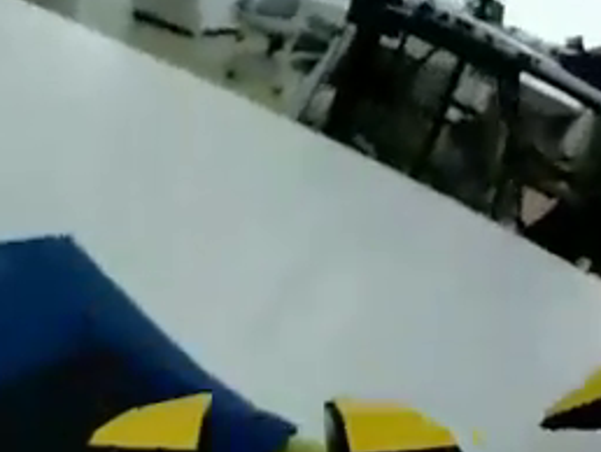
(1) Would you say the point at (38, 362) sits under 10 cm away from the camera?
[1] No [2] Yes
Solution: [1]
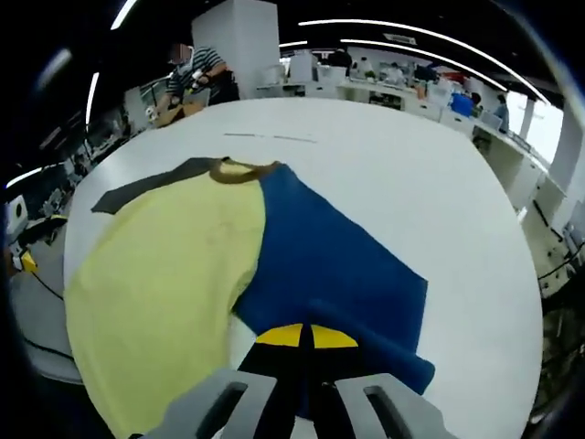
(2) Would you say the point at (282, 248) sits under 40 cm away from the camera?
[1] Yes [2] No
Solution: [1]
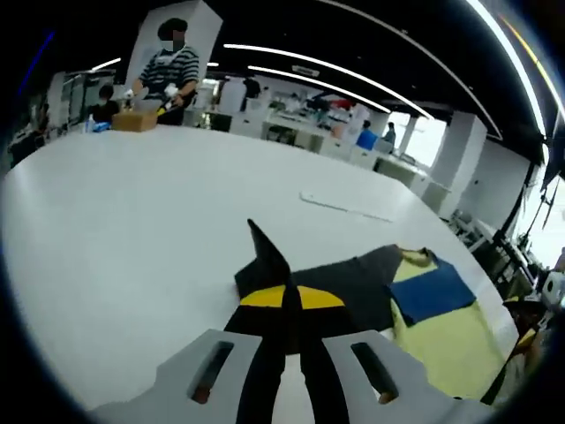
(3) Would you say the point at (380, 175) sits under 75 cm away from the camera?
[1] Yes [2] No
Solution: [2]
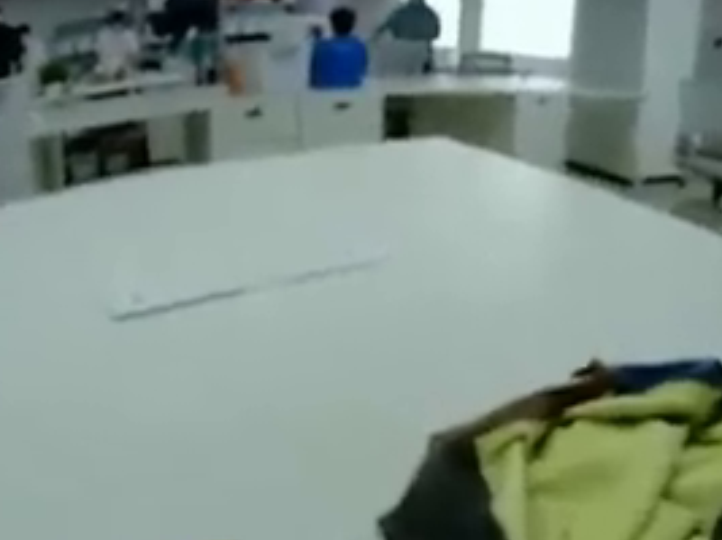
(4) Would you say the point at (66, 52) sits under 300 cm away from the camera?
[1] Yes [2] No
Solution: [2]
